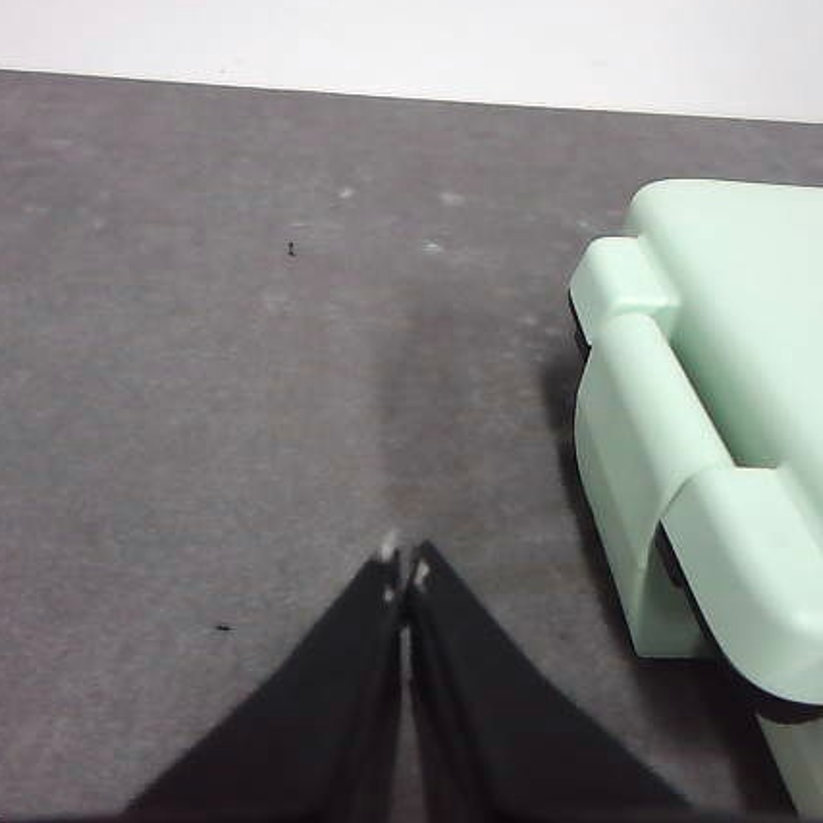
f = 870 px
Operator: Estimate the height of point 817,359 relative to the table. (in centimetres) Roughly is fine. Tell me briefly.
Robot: It's 9 cm up.
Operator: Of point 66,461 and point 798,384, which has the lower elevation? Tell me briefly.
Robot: It's point 66,461.
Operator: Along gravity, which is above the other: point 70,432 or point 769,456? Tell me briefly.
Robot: It's point 769,456.
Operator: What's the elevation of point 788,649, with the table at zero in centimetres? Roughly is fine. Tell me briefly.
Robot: It's 7 cm up.
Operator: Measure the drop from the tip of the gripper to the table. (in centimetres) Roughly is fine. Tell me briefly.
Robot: I'd estimate 11 cm.
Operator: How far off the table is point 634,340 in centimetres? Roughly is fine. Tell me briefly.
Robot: Its height is 7 cm.
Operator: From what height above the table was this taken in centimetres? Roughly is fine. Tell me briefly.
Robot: The camera is at 21 cm.
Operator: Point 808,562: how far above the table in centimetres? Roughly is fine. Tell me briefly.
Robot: It's 8 cm up.
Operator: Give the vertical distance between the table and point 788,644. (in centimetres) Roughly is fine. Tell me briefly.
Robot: It's 7 cm up.
